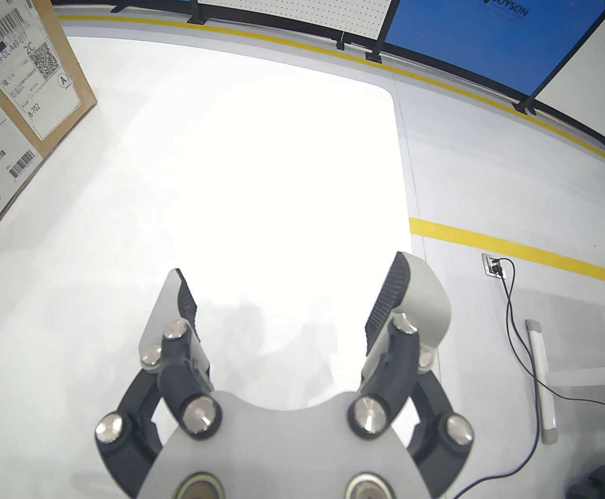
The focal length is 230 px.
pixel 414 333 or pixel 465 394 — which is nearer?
pixel 414 333

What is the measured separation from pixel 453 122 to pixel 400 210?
1814 mm

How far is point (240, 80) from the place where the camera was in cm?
34.6

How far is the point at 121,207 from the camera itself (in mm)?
226

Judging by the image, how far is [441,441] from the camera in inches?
2.40

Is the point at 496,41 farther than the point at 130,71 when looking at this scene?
Yes

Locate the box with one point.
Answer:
[32, 94]

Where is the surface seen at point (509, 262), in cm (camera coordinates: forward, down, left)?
(105.7, 8.4, -104.8)

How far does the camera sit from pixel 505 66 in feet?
5.384

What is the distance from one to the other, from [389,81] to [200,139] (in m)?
1.966

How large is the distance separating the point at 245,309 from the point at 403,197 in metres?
0.230

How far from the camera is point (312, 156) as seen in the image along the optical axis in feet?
0.961

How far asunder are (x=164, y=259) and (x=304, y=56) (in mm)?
2087

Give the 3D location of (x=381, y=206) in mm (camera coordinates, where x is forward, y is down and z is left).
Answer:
(271, -46, -102)

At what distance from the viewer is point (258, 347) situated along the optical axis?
187 mm

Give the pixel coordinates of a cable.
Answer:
(509,303)

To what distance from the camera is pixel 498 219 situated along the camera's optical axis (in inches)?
45.91

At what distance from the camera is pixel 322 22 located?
1.703 meters

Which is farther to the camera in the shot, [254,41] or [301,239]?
[254,41]
